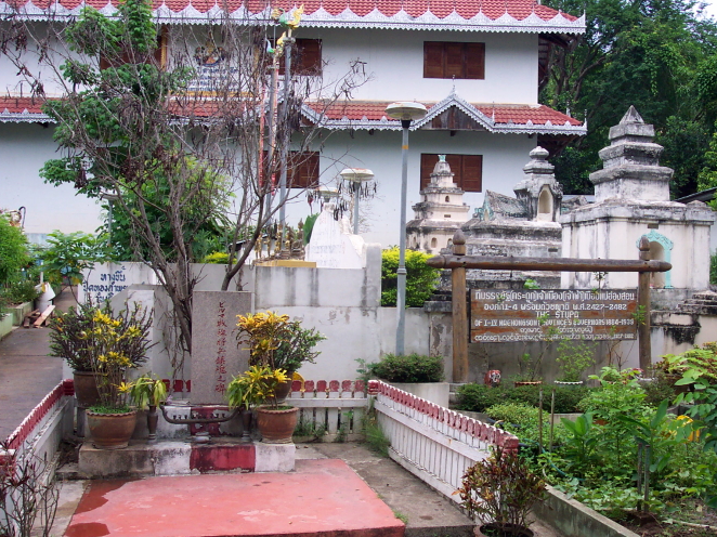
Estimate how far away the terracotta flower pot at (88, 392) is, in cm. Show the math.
Endpoints: (79, 371), (87, 408)
True size ~ 40.1 cm
Size in the image = sqrt((87 - 79)**2 + (408 - 371)**2) = 38 px
Focal length ~ 790 px
Distance = focal length * true size / size in the image = 790 * 40.1 / 38 = 833.7 cm
